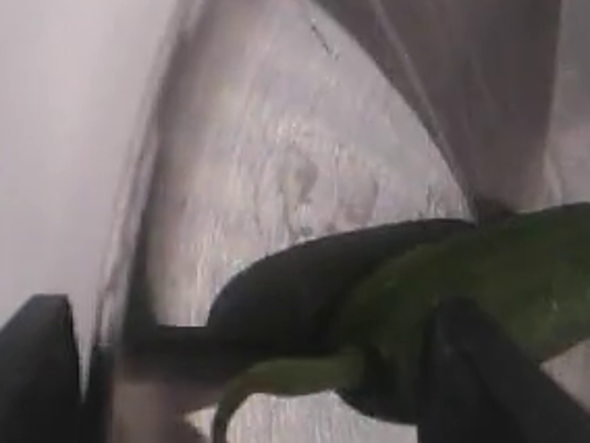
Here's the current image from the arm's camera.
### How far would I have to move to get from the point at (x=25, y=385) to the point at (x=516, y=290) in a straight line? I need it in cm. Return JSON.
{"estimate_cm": 9.1}

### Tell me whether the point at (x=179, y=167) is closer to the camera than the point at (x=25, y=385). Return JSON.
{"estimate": false}

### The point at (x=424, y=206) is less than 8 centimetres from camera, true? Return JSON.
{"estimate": false}

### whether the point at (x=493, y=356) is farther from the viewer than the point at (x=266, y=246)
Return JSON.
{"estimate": false}

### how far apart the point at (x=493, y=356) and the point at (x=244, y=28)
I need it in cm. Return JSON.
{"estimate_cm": 8.2}

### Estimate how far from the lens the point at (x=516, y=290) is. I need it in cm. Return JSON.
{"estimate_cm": 17.0}

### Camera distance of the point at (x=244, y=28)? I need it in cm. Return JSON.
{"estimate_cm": 16.9}

